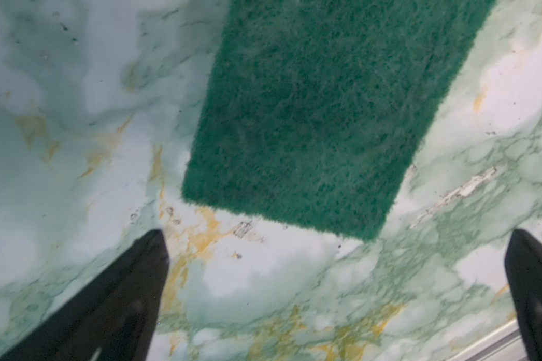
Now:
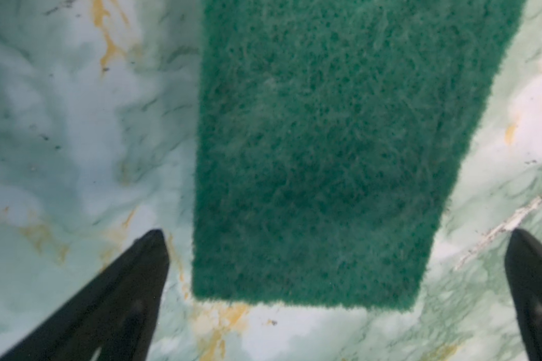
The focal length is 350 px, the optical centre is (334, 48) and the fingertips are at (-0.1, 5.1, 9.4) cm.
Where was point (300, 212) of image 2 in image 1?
[296, 127]
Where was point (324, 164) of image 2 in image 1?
[325, 85]
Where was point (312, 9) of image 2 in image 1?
out of view
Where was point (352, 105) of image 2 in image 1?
[359, 34]
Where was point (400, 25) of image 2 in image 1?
out of view
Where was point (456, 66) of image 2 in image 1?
[450, 15]
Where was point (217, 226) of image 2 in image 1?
[220, 128]
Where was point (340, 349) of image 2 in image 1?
[294, 294]
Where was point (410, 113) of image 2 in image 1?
[406, 51]
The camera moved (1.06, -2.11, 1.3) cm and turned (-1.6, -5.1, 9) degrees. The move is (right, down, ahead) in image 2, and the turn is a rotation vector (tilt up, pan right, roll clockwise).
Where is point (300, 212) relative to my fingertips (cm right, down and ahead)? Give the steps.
Same point in image 1: (296, 127)
Lens distortion: small
With the camera's turn undone = (296, 127) rotated by (1.6, 5.1, -9) degrees = (339, 119)
Shift in y = 119 - 212 = -93 px
Pixels from centre = 119 - 48 = 71 px
Depth = (focal length * move down - pixels from centre * move ahead) / shift = (350 * (-2.11) - 71 * 1.3) / (-93) = (-738.5 - 92.3) / (-93) = -830.8 / (-93) = 8.9 cm
Right of the camera: about -0.9 cm
Down from the camera: about 3.9 cm
From the fingertips = (right, down, depth) - fingertips = (-0.9, 3.9, 8.9) - (-0.1, 5.1, 9.4) = (-0.8, -1.2, -0.5) cm
Is that point where the fingertips would close? maybe
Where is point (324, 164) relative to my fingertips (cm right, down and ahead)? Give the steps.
Same point in image 1: (325, 85)
Lens distortion: small
With the camera's turn undone = (325, 85) rotated by (1.6, 5.1, -9) degrees = (361, 74)
Shift in y = 74 - 164 = -90 px
Pixels from centre = 74 - 48 = 26 px
Depth = (focal length * move down - pixels from centre * move ahead) / shift = (350 * (-2.11) - 26 * 1.3) / (-90) = (-738.5 - 33.8) / (-90) = -772.3 / (-90) = 8.6 cm
Right of the camera: about -0.2 cm
Down from the camera: about 2.7 cm
From the fingertips = (right, down, depth) - fingertips = (-0.2, 2.7, 8.6) - (-0.1, 5.1, 9.4) = (-0.1, -2.4, -0.8) cm
Is that point where the fingertips would close? no
